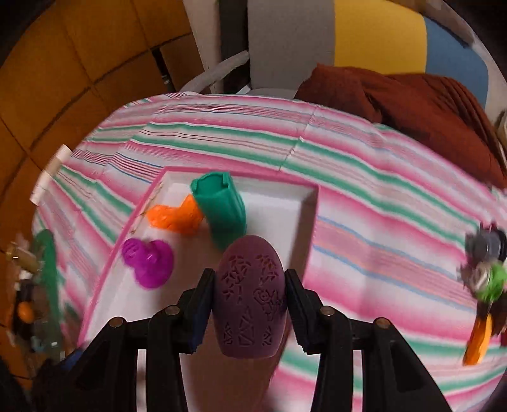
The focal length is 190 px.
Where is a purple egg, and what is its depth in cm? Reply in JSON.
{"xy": [249, 299], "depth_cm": 9.3}
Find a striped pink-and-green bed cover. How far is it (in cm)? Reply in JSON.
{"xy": [396, 212], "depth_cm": 17.1}
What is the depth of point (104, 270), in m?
0.164
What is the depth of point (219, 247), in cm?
18.2
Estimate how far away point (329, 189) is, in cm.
19.5
